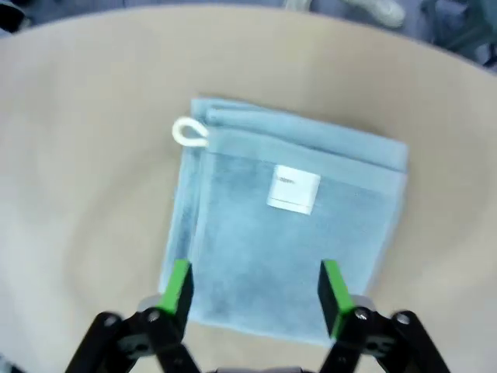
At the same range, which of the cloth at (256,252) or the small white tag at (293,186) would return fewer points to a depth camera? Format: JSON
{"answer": "the small white tag"}
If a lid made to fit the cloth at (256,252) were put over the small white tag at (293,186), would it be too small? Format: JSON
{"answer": "no"}
